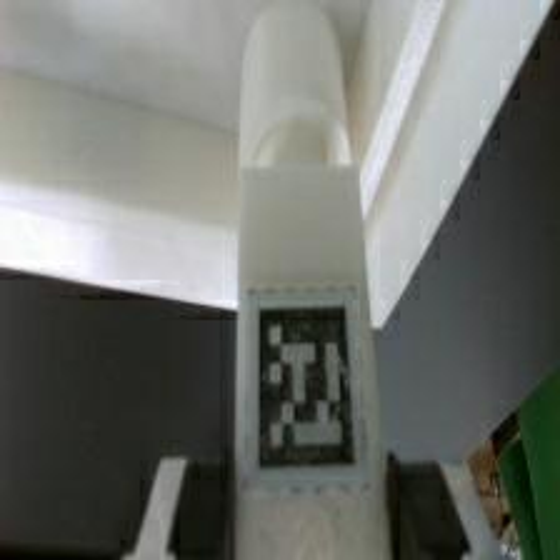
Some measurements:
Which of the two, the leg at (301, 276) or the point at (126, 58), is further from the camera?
the point at (126, 58)
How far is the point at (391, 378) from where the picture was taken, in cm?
24.2 cm
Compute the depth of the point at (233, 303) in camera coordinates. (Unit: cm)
14.6 cm
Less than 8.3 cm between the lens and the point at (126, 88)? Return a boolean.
false
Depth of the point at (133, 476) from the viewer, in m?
0.302 m
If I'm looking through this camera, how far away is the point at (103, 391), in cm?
23.7 cm
